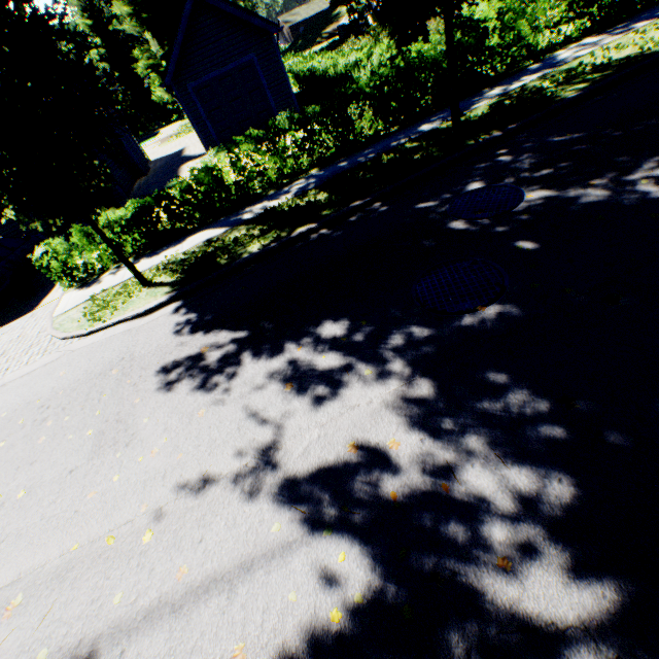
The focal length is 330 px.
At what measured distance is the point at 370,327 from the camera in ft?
14.0

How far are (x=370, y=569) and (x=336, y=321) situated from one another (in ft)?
9.41

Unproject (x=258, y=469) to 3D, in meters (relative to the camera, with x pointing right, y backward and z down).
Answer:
(-0.72, -3.38, 1.43)

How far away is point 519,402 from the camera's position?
296 cm

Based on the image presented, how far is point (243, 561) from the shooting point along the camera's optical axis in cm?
280

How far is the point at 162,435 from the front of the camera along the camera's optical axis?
13.8ft

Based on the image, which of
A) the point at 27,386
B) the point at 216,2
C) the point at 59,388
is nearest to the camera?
the point at 59,388

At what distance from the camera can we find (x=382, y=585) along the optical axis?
7.79 ft

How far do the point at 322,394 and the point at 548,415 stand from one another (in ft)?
7.10

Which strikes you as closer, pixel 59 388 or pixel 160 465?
pixel 160 465

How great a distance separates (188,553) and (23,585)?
1952 millimetres

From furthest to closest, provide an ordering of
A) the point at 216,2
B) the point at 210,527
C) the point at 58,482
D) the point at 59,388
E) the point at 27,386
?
1. the point at 216,2
2. the point at 27,386
3. the point at 59,388
4. the point at 58,482
5. the point at 210,527

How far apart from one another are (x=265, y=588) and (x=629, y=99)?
9660 mm

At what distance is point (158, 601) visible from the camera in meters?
2.82

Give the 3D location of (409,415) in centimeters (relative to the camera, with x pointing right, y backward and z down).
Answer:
(78, -323, 84)

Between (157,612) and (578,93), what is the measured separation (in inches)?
426

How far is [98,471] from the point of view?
13.6 feet

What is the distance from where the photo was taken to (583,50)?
8.78 metres

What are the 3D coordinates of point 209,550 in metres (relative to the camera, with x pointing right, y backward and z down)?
(-1.08, -2.97, 1.99)

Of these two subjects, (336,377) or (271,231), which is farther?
(271,231)

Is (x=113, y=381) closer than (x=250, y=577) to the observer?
No

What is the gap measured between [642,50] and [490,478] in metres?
10.5

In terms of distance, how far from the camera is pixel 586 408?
273 cm
